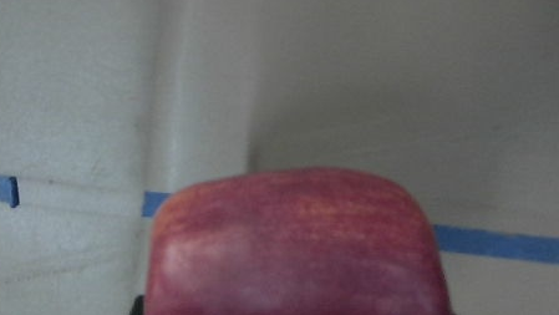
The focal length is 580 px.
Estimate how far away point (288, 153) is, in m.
0.204
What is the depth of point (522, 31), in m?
0.191
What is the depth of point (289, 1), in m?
0.192
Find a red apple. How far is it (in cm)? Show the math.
Position in the image: (296, 293)
Opposite edges: (147, 289), (446, 289)
Apparent span = 446 - 147 = 299 px
True span ~ 6.9 cm
Distance from the camera = focal length * true span / apparent span = 580 * 6.9 / 299 = 13.4 cm
